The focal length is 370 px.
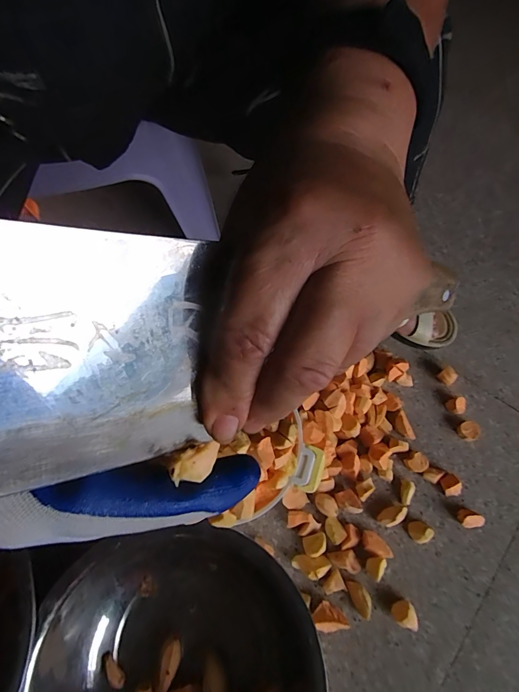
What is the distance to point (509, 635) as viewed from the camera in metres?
0.52

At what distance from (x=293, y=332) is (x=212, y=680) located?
0.59m

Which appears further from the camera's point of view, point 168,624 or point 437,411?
point 437,411

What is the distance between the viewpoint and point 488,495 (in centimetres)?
57.5

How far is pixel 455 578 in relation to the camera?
0.54 m

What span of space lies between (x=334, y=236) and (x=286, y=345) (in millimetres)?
33

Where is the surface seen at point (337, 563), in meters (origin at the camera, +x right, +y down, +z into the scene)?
(0.111, 0.312, 0.532)

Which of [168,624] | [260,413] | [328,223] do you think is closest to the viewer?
[328,223]

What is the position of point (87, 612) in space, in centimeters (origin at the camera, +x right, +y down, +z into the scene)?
(-22.7, 35.2, 49.0)

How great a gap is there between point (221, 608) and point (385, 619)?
23.4cm

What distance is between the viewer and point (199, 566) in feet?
1.77

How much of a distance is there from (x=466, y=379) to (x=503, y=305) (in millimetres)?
171

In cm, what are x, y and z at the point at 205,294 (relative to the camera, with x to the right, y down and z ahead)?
(-1.7, -1.7, 11.9)

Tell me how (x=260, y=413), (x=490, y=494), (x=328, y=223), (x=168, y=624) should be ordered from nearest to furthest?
(x=328, y=223) < (x=260, y=413) < (x=168, y=624) < (x=490, y=494)

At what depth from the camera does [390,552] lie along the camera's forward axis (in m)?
0.54

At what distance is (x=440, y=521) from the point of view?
22.22 inches

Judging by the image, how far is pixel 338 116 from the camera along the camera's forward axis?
0.449 ft

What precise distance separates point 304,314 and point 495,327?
0.71 m

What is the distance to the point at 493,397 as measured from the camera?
0.63 m

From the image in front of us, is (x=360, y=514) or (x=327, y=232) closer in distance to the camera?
(x=327, y=232)

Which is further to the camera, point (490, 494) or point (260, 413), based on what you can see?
point (490, 494)

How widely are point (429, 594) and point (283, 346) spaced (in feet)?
1.97

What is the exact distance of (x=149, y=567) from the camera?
53.9cm
